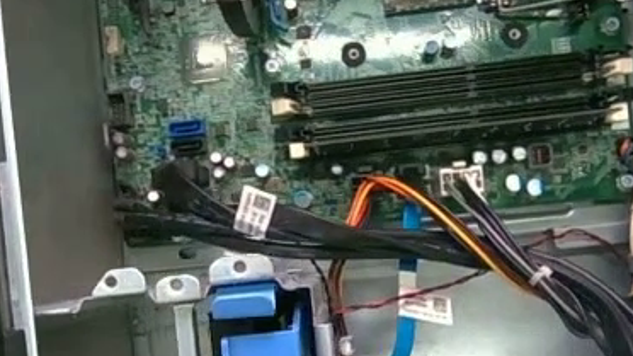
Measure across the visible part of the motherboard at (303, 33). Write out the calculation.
True size: about 24.7 cm
Edges: (102, 33), (627, 33)
Apparent size = 627 - 102 = 525 px
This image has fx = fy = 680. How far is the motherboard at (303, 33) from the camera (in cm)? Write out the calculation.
Depth = focal length * true size / apparent size = 680 * 24.7 / 525 = 32.0 cm
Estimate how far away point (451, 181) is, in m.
0.29
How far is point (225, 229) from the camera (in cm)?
26.6
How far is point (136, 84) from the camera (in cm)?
32.5
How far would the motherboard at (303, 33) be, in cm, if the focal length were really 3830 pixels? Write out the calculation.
Depth = focal length * true size / apparent size = 3830 * 24.7 / 525 = 180.2 cm
